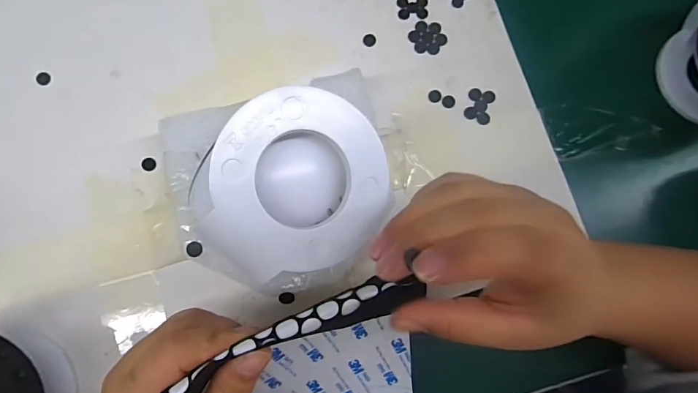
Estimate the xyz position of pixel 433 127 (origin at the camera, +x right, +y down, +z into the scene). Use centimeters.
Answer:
(6.5, -5.4, 33.9)

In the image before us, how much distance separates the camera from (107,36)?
0.324 meters

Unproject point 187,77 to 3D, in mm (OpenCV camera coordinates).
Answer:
(-129, -94, 332)

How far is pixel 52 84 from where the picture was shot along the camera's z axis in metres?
0.318

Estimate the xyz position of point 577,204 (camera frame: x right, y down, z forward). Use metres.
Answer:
(0.176, 0.007, 0.339)

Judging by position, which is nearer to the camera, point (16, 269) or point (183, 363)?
point (183, 363)

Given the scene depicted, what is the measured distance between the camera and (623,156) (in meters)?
0.354

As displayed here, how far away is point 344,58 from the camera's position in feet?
1.120

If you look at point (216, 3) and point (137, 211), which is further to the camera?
point (216, 3)

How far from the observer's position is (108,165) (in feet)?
1.012

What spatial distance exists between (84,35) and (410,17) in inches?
10.25

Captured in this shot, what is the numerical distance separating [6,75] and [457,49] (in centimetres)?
35.4

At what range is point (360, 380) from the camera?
0.251 m

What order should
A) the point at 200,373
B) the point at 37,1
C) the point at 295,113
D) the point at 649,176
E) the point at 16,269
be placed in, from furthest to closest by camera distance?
the point at 649,176
the point at 37,1
the point at 16,269
the point at 295,113
the point at 200,373

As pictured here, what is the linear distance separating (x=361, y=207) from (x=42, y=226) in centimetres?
24.7

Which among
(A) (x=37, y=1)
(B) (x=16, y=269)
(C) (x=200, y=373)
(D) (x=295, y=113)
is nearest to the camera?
(C) (x=200, y=373)

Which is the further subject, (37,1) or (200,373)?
(37,1)

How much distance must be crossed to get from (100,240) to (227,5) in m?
0.210

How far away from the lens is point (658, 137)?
0.359 meters

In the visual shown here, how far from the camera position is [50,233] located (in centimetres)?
29.6

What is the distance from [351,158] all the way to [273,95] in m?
0.047

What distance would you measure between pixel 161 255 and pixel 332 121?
0.584ft

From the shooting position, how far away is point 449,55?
35.3cm
